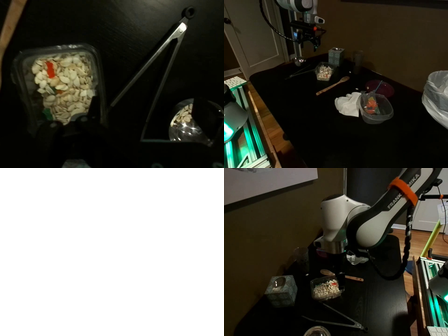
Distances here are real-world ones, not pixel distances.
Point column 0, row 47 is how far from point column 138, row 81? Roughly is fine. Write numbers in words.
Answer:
Two hundred eighty-four millimetres.
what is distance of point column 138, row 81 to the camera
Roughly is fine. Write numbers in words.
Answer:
Three hundred eighty-two millimetres.
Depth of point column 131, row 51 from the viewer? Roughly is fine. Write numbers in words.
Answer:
Three hundred sixty-one millimetres.
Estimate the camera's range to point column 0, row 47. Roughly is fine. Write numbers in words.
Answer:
Three hundred twenty-eight millimetres.
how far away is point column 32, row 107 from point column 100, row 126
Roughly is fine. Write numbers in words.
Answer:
Two hundred seventy-four millimetres.
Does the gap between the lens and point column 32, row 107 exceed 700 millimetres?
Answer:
No.
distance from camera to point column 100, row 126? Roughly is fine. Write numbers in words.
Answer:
One hundred five millimetres.
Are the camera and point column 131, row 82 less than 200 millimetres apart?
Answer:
No.
